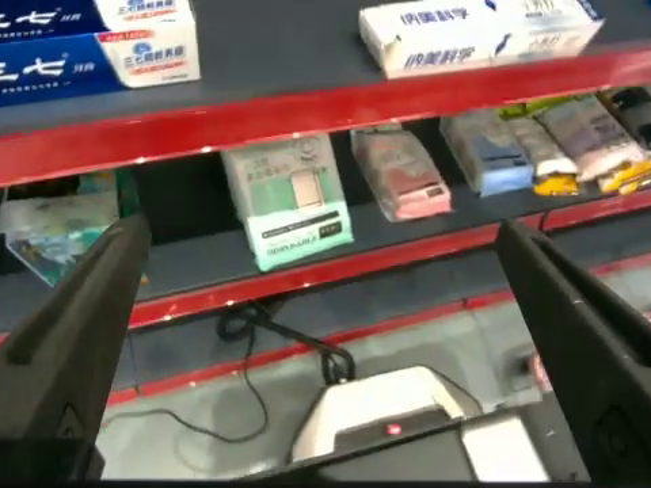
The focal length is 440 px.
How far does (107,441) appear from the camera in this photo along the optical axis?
104.3 centimetres

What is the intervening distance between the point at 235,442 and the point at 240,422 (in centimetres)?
5.0

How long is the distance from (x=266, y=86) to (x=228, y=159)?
333mm

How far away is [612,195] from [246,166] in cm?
78.5

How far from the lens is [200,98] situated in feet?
1.199

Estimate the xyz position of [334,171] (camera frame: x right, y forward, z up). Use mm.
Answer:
(14, 761, 122)

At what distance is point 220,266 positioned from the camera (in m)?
0.729

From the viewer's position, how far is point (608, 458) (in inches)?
3.45

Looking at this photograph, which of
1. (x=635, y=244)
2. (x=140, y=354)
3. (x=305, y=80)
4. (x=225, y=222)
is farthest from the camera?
(x=635, y=244)

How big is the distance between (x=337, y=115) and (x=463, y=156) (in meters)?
0.569

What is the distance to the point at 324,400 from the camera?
955mm

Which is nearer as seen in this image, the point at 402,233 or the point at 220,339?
the point at 402,233

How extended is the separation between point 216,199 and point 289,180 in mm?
152

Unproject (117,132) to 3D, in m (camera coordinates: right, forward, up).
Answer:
(-0.168, 0.348, 0.090)

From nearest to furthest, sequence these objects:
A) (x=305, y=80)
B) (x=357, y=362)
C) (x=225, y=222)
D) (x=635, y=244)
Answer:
(x=305, y=80) → (x=225, y=222) → (x=357, y=362) → (x=635, y=244)

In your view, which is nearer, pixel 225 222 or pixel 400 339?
pixel 225 222

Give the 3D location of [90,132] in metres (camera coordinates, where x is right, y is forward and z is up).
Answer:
(-0.187, 0.340, 0.089)

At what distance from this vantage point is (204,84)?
1.225 ft

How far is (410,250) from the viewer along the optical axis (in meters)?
0.844

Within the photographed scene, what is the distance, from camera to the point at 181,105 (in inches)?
14.17

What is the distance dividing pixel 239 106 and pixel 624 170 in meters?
0.898

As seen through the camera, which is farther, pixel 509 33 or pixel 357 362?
pixel 357 362

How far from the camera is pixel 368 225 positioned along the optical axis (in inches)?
32.56
